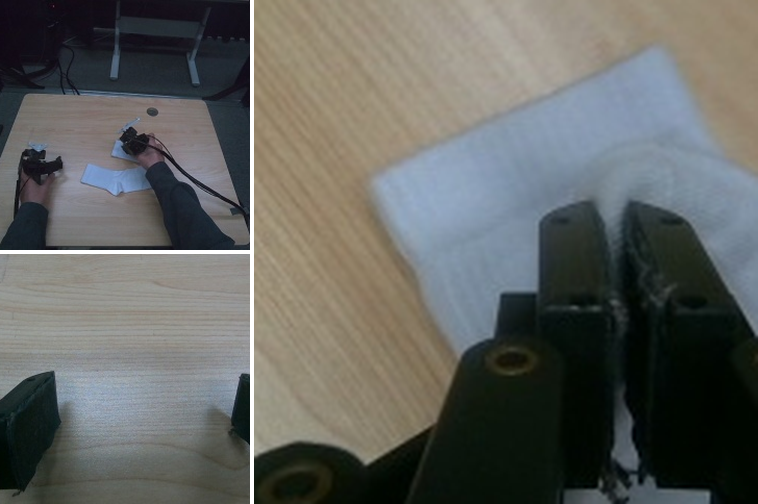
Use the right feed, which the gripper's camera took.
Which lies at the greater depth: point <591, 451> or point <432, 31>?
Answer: point <432, 31>
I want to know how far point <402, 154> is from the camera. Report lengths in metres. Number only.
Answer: 0.141
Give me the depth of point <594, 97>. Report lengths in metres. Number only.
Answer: 0.145
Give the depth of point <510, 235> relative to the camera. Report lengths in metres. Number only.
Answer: 0.138
